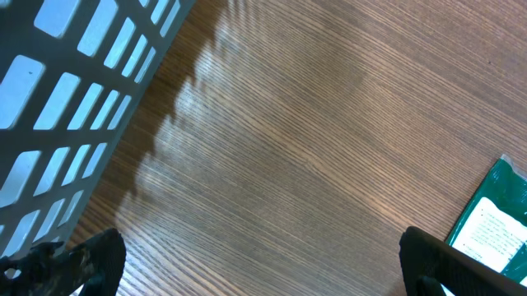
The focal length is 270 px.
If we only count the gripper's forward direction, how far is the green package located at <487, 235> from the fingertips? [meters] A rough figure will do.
0.11 meters
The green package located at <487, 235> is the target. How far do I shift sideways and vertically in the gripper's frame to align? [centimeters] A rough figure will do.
Right: 20 centimeters, down: 10 centimeters
